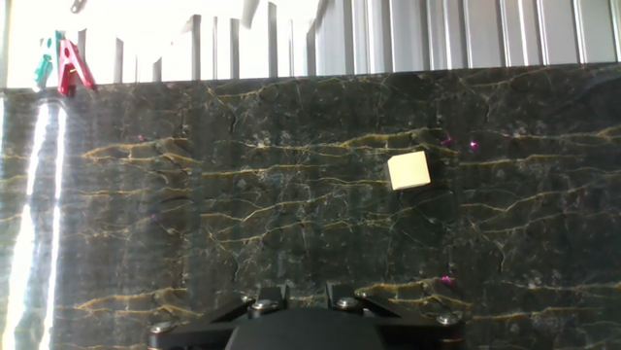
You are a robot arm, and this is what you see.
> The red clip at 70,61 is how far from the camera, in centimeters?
I'd estimate 44.4 cm.
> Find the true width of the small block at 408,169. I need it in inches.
1.5 in wide.
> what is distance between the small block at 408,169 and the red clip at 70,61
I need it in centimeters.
That's roughly 35.4 cm.
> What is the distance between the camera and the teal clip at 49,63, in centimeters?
Roughly 45.3 cm from the viewpoint.
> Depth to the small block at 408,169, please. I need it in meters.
Around 0.415 m.
